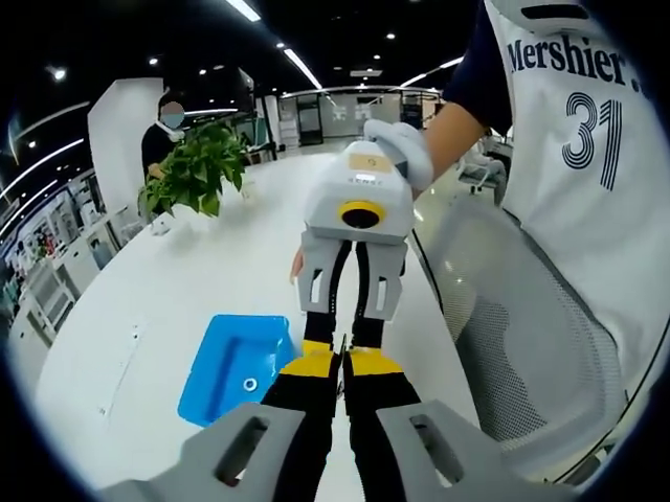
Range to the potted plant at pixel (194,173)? About 47.9 centimetres.
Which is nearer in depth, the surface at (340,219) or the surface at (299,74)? It's the surface at (340,219).
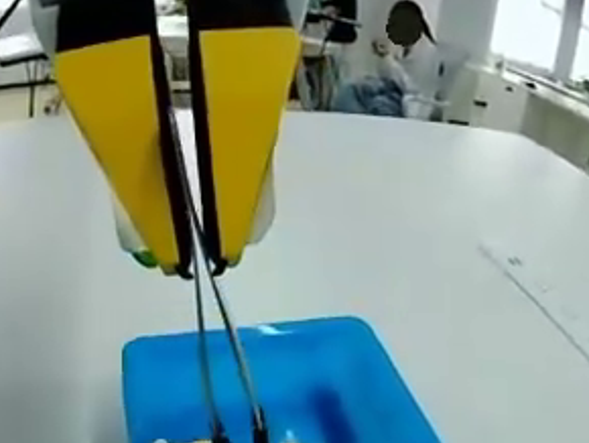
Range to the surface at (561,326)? About 32.2 centimetres.
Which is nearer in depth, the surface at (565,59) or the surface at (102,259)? It's the surface at (102,259).
